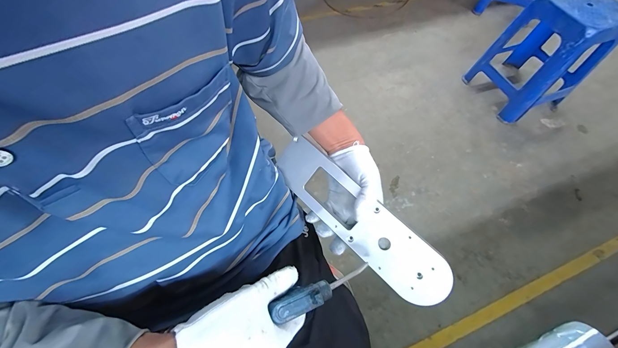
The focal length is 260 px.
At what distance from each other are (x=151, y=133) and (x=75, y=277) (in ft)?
0.526

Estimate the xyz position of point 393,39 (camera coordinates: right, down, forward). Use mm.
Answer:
(476, -754, 1461)

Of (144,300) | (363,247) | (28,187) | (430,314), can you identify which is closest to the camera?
(28,187)

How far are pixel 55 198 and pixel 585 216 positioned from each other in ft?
4.590

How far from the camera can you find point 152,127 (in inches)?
8.29

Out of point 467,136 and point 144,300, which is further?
point 467,136

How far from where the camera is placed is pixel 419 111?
1.234 meters

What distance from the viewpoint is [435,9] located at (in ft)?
5.118

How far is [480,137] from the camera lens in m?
1.146

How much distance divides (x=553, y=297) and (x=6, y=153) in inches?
47.80

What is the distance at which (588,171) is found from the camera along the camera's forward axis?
1.030 metres

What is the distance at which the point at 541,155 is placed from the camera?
107.1cm

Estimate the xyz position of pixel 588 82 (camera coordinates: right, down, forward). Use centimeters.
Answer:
(130.4, -42.6, 121.7)

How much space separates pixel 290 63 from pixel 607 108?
5.164 feet

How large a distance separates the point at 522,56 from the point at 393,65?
1.989 ft

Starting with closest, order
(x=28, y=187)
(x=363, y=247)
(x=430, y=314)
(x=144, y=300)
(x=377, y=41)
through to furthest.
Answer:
(x=28, y=187) < (x=144, y=300) < (x=363, y=247) < (x=430, y=314) < (x=377, y=41)

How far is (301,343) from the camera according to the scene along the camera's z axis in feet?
1.250

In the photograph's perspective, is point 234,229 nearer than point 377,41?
Yes

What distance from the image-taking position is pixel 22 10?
12.7 centimetres

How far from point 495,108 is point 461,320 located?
951 mm

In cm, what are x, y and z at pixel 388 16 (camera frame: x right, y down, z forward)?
(47.7, -94.7, 157.3)

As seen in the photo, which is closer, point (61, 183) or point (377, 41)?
point (61, 183)

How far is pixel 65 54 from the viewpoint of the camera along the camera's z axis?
0.148m
